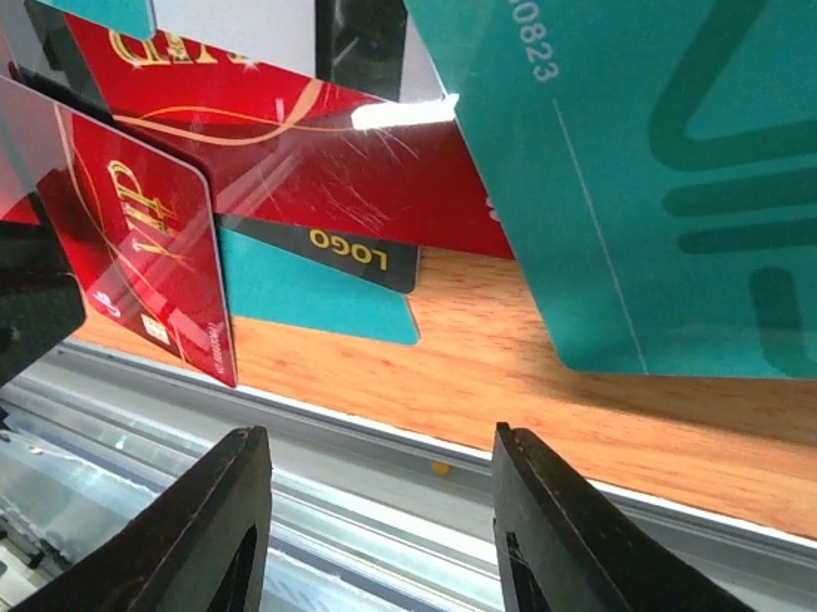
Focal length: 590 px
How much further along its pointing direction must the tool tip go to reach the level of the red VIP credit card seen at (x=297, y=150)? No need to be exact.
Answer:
About 2 cm
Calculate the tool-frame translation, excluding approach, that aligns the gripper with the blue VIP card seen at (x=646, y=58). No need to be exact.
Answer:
3 cm to the right / 6 cm up
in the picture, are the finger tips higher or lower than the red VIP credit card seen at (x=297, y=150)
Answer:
Lower
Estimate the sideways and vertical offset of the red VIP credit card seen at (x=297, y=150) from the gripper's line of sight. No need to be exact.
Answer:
1 cm to the left / 5 cm up
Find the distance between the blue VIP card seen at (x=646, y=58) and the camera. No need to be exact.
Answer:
About 6 cm
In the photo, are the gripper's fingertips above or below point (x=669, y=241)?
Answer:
Below
